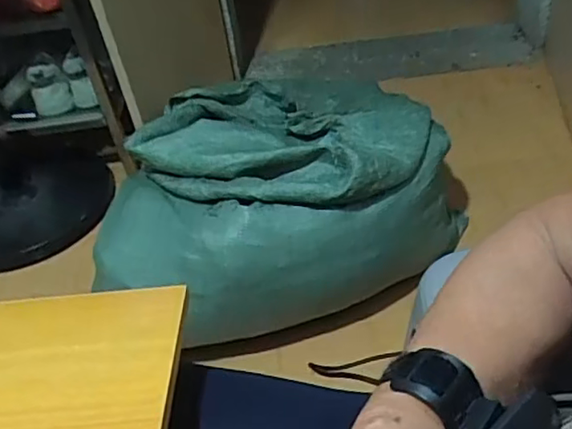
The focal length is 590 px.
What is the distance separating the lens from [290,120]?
1059mm

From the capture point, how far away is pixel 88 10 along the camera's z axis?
1119 millimetres

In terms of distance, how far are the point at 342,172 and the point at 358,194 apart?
5.2cm

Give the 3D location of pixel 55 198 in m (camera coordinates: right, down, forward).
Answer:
(-0.556, -0.040, 1.458)

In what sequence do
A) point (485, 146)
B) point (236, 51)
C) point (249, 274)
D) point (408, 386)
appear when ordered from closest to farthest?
point (408, 386) → point (249, 274) → point (485, 146) → point (236, 51)

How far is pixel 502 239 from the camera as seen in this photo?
1.238 feet

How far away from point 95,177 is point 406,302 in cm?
87.1

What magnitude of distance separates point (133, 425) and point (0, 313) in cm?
17.4

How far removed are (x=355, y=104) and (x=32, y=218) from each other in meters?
0.820

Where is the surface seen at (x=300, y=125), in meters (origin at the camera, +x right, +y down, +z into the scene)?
(0.027, -0.162, 1.065)

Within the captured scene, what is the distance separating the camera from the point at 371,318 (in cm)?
111.7

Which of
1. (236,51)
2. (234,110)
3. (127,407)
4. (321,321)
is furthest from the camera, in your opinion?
(236,51)

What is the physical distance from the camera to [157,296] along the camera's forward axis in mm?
511

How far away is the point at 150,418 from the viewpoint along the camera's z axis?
42.9 centimetres

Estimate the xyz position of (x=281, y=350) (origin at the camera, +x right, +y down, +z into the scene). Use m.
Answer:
(-0.006, 0.246, 1.082)

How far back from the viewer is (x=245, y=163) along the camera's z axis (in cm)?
97.0

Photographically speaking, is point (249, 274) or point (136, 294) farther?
point (249, 274)

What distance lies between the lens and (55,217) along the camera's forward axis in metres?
1.457

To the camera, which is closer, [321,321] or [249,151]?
[249,151]

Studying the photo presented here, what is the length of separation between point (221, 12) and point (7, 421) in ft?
4.179

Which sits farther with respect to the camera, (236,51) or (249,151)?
(236,51)

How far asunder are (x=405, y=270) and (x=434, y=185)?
0.170 m

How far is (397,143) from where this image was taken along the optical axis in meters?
1.038
